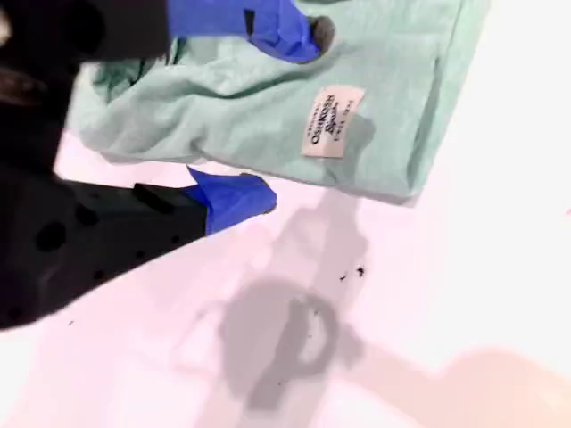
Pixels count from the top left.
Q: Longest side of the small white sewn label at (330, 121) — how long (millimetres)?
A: 29
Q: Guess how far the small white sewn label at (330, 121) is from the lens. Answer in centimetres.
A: 13.9
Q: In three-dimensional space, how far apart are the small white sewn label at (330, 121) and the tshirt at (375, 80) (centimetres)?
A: 2.1
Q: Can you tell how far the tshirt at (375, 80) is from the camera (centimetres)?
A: 13.3
